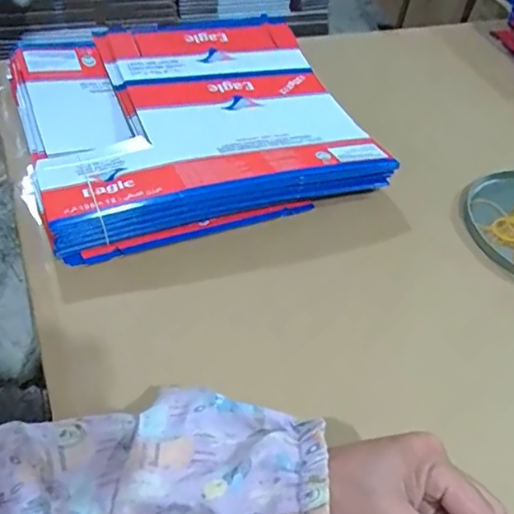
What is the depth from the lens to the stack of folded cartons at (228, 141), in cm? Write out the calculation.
Edge pixels: (45, 232), (395, 159)
Physical size across the view ≈ 39.6 cm
Apparent size = √((395 - 45)² + (232 - 159)²) = 358 px
Focal length ≈ 530 px
Depth = focal length · physical size / apparent size = 530 · 39.6 / 358 = 58.6 cm
